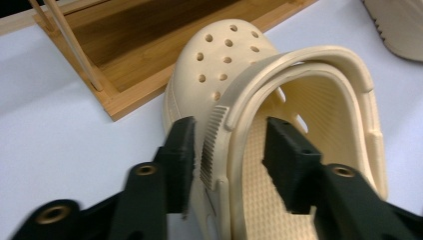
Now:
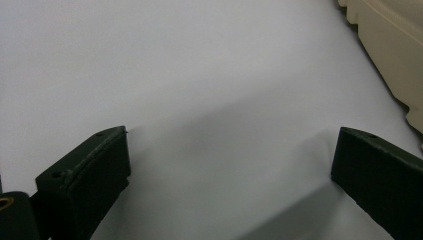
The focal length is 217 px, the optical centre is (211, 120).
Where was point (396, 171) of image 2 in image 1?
on the gripper
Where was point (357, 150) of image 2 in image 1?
on the gripper
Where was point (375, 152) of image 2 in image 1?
on the gripper
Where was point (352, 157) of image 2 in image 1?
on the gripper
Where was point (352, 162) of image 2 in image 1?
on the gripper
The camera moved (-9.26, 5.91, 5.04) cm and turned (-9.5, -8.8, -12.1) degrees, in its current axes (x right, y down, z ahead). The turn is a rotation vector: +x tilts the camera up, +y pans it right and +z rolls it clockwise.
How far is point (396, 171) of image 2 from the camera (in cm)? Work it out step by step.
Match in image 1: it moves with the camera, so can't triangulate
Depth ~ 6.4 cm
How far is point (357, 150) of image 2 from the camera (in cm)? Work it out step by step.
Match in image 1: it moves with the camera, so can't triangulate
Depth ~ 7.7 cm
